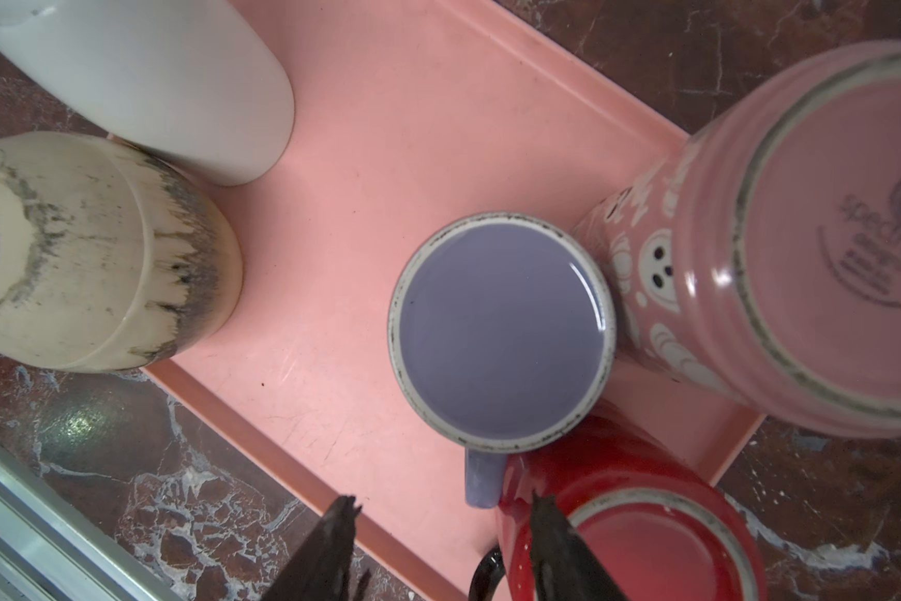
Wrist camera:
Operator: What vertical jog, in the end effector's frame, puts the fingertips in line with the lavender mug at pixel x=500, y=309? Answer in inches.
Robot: up 1.5
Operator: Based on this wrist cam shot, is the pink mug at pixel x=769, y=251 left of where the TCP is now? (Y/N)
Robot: N
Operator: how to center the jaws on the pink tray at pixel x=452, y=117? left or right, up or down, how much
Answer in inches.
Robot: right 0.2, up 3.6
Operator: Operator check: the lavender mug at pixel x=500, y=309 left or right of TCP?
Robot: right
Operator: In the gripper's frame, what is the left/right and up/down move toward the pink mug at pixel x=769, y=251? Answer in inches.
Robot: right 2.9, up 2.5
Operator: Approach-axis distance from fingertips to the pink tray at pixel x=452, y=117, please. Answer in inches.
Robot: 6.3
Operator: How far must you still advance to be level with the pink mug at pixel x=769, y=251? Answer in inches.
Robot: 0.5
